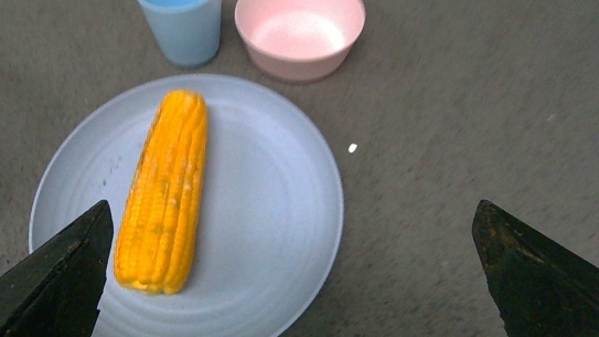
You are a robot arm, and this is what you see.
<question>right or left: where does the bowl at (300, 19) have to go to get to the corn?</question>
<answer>Left.</answer>
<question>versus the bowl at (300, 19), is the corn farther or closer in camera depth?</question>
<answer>Closer.</answer>
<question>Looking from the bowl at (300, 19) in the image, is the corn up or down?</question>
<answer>Down.</answer>
